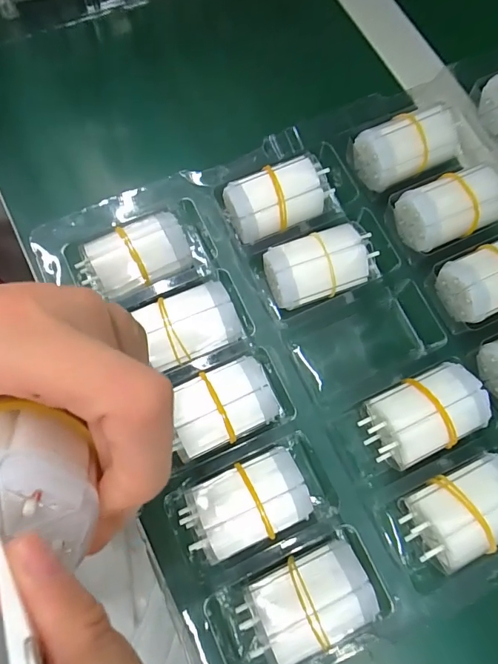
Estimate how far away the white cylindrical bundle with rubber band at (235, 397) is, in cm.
24.2
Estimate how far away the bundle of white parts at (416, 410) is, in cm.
24.3
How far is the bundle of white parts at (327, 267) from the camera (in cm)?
26.5
